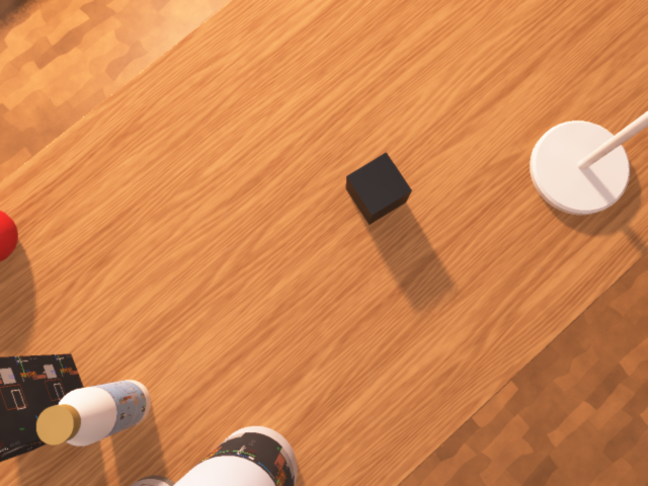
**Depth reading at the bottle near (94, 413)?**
47.2cm

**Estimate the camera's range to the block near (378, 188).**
57.8cm

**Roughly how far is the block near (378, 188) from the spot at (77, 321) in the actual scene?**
36.0cm

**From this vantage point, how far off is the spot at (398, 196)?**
57.6cm

